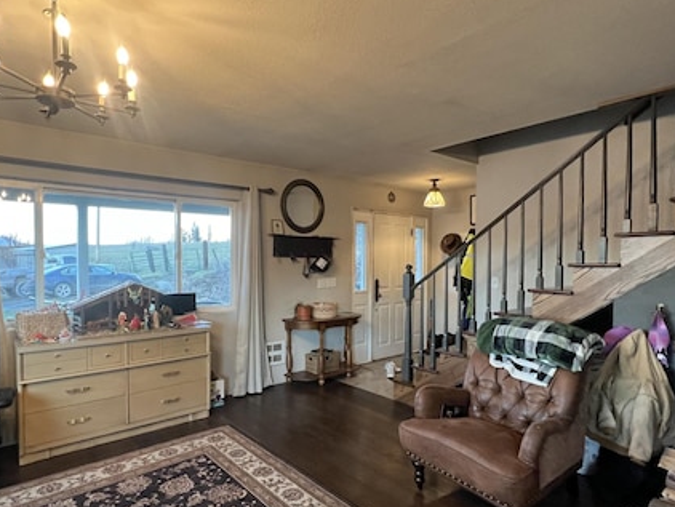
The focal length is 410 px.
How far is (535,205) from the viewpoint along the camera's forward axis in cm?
408

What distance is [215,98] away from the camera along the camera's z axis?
275 centimetres

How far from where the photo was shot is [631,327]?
9.05ft

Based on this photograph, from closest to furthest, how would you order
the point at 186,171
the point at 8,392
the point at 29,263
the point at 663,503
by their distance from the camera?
the point at 663,503, the point at 8,392, the point at 29,263, the point at 186,171

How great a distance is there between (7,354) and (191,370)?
1391 millimetres

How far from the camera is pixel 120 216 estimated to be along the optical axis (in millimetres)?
3809

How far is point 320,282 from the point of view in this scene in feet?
17.2

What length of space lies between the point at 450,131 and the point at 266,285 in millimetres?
2552

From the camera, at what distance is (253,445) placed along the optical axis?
3109 millimetres

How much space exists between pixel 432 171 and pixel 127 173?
3.46 metres

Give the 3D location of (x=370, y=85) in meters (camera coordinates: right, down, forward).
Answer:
(0.20, -1.04, 2.59)

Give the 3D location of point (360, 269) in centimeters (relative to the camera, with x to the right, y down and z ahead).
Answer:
(31, 24, 578)

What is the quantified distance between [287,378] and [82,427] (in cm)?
228

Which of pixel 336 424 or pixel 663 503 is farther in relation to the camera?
pixel 336 424

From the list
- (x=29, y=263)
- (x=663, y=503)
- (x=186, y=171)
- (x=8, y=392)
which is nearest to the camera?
(x=663, y=503)

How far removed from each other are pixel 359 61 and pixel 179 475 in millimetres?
2825

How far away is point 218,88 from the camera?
2.60 m

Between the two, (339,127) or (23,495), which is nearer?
(23,495)

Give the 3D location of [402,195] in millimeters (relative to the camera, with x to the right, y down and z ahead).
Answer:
(962, -857, 6264)

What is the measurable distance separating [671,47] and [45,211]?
4.41 metres

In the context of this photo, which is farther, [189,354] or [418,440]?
[189,354]

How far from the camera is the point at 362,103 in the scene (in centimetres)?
289

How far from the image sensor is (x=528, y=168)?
4142 mm
